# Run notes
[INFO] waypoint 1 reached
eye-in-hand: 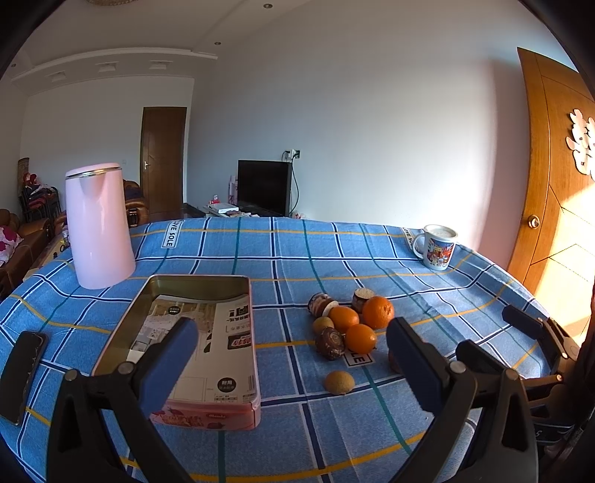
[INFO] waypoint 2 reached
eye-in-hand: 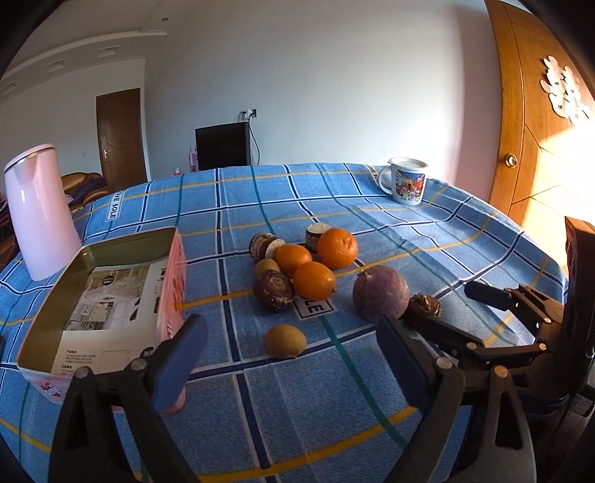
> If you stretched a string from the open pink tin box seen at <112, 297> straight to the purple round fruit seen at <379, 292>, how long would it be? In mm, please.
273 millimeters
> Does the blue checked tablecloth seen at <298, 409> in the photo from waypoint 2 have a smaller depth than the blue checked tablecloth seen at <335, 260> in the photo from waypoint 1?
yes
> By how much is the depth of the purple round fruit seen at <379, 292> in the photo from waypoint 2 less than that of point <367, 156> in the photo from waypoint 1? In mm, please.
1178 millimeters
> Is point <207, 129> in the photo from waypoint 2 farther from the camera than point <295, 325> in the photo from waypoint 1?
yes
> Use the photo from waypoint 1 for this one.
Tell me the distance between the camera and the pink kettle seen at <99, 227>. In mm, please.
280 millimeters
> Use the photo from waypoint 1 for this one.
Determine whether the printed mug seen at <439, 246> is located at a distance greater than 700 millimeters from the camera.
no
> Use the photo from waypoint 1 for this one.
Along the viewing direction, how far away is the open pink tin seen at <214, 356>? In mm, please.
226 millimeters
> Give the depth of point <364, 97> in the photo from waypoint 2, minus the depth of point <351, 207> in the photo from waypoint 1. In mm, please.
-505 millimeters
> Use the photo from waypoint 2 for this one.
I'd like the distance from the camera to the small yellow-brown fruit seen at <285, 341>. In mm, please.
150 millimeters
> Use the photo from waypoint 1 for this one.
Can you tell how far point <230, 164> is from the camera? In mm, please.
2616 millimeters
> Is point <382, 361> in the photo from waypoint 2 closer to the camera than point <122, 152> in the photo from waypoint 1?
yes
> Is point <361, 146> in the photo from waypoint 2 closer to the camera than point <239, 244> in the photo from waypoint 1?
no
